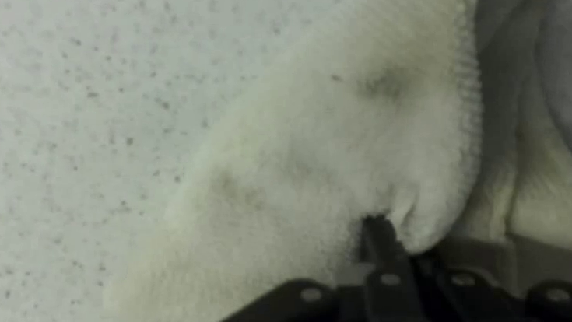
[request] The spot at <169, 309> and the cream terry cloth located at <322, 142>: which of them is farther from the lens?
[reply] The spot at <169, 309>.
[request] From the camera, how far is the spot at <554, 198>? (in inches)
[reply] Approximately 6.1in.
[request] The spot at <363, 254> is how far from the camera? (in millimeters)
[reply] Approximately 159mm.
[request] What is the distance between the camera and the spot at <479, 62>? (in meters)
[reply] Approximately 0.146m.
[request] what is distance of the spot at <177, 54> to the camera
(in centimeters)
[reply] Approximately 16.5cm.
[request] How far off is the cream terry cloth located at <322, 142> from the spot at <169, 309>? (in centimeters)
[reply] Approximately 7.4cm.
